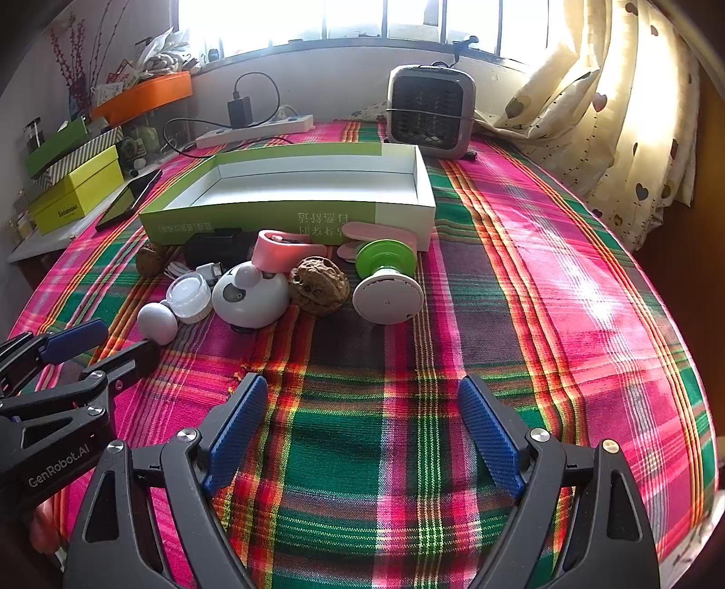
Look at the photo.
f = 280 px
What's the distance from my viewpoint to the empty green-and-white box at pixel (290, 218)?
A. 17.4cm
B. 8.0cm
A

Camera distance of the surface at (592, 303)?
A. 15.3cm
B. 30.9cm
A

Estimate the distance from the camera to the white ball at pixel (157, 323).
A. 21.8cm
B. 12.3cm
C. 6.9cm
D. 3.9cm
B

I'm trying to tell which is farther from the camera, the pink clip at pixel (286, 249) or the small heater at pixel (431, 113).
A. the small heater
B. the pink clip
A

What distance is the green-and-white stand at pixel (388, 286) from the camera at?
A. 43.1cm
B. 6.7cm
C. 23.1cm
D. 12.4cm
D

